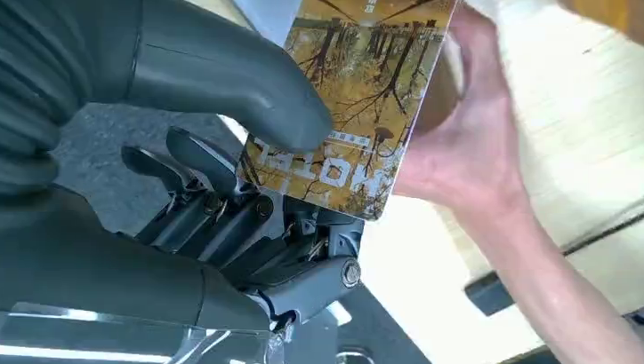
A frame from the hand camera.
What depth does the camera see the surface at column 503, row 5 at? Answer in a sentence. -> The surface at column 503, row 5 lies at roughly 23.3 cm from the camera.
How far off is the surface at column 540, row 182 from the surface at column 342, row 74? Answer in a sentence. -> The real-world distance between the surface at column 342, row 74 and the surface at column 540, row 182 is approximately 26.9 cm.
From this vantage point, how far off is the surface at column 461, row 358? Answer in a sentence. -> The estimated depth of the surface at column 461, row 358 from the camera is 49.7 cm.
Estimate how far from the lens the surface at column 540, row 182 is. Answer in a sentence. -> The depth of the surface at column 540, row 182 is 32.4 cm.
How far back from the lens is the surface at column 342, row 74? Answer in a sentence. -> The z-distance from the camera to the surface at column 342, row 74 is 12.6 cm.
